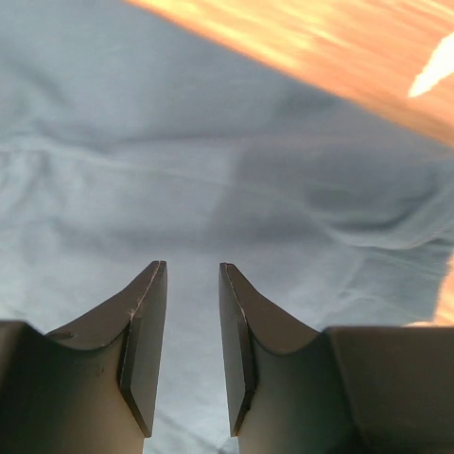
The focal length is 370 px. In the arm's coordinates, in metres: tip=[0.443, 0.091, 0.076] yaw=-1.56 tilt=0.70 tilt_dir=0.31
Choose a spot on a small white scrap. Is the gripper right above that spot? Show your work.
Small white scrap: pixel (446, 59)
Spot straight below the gripper: (217, 237)
Offset right in the image ≈ 0.101 m
Offset up in the image ≈ 0.089 m
Image right, in the arm's axes = (cos(yaw), sin(yaw)) = (cos(-1.56), sin(-1.56)) = (0.011, -1.000)
Image up, in the arm's axes = (-sin(yaw), cos(yaw)) = (1.000, 0.011)
Move = offset right × image right + offset up × image up = 0.101 × (0.011, -1.000) + 0.089 × (1.000, 0.011) = (0.090, -0.100) m
New position = tip + move = (0.443, 0.091) + (0.090, -0.100) = (0.533, -0.009) m
Length of the move = √(0.090² + (-0.100)²) = 0.135 m
Lined up (within 0.02 m)? 0.135 ≥ 0.02, so no
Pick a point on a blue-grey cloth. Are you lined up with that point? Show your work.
Blue-grey cloth: pixel (80, 142)
Spot straight below the gripper: (217, 237)
Offset right in the image ≈ -0.081 m
Offset up in the image ≈ 0.052 m
Image right, in the arm's axes = (cos(yaw), sin(yaw)) = (cos(-1.56), sin(-1.56)) = (0.011, -1.000)
Image up, in the arm's axes = (-sin(yaw), cos(yaw)) = (1.000, 0.011)
Move = offset right × image right + offset up × image up = -0.081 × (0.011, -1.000) + 0.052 × (1.000, 0.011) = (0.051, 0.082) m
New position = tip + move = (0.443, 0.091) + (0.051, 0.082) = (0.494, 0.173) m
Length of the move = √(0.051² + 0.082²) = 0.097 m
Lined up (within 0.02 m)? 0.097 ≥ 0.02, so no
